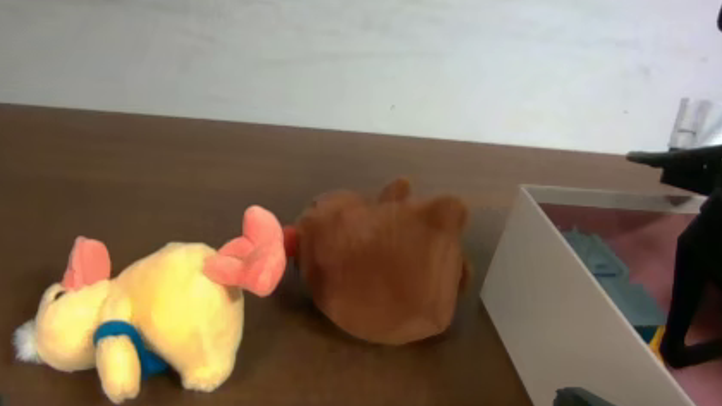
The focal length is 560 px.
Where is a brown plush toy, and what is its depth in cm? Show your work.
Position in the image: (375, 248)
Edge pixels: (298, 264), (465, 259)
Apparent span = √((465 - 298)² + (264 - 259)²) = 167 px
Actual span ≈ 10.2 cm
Distance from the camera = focal length × actual span / apparent span = 560 × 10.2 / 167 = 34.2 cm
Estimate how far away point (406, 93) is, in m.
0.622
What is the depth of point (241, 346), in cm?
34.1
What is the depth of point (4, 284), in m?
0.367
